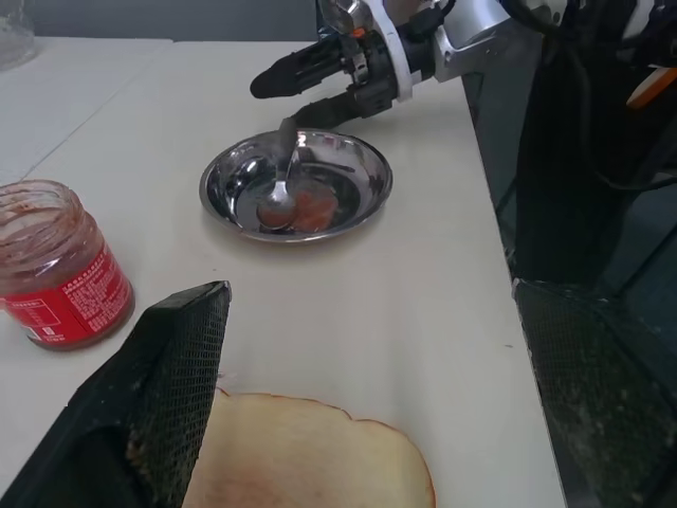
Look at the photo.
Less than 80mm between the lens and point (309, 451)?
nope
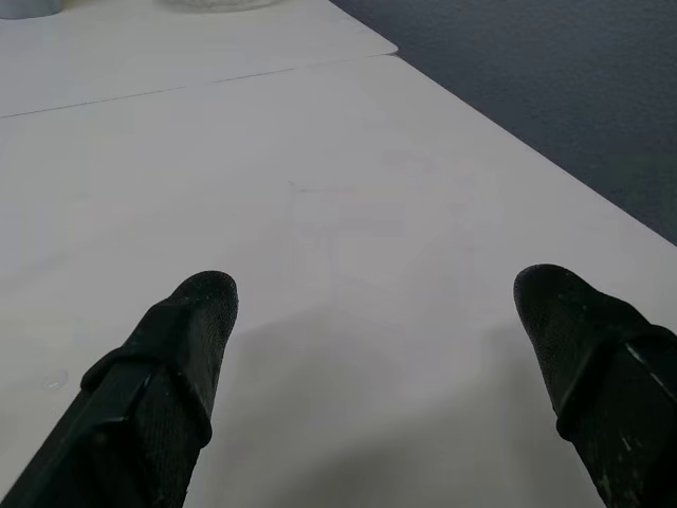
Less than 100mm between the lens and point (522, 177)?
nope
